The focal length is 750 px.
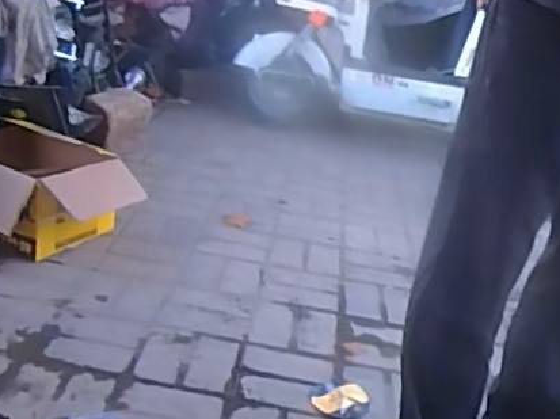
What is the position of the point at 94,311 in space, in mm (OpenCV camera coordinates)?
(-387, 212, 1553)

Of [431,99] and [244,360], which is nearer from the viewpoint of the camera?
[244,360]

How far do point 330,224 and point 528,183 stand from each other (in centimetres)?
123.4

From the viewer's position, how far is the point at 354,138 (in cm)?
288.4

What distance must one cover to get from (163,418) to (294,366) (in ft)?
1.03

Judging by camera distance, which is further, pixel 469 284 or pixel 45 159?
pixel 45 159

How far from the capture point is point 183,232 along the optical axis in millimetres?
1977

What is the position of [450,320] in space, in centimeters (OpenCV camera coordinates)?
(23.1, 15.0, 103.1)

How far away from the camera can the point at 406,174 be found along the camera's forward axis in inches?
105.09

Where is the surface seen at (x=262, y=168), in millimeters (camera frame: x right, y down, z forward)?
(-58, -134, 2479)

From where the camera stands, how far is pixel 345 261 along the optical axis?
1.95 metres

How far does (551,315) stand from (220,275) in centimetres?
81.9

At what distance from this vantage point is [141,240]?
188.9 cm

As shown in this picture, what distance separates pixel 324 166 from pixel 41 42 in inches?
39.36

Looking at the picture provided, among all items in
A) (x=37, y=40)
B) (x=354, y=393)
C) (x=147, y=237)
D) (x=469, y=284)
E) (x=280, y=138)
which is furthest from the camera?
(x=280, y=138)

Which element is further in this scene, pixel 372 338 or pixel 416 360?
pixel 372 338

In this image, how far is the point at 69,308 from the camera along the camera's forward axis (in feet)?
5.07

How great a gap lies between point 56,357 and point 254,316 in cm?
43.3

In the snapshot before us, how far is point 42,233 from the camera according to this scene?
1.71 meters

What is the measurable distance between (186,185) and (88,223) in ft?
1.81

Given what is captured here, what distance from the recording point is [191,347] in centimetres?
147.5

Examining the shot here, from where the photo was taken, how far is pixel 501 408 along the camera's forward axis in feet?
3.96

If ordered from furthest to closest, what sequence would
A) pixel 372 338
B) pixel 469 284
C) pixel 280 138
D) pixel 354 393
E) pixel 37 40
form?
pixel 280 138 > pixel 37 40 > pixel 372 338 > pixel 354 393 > pixel 469 284
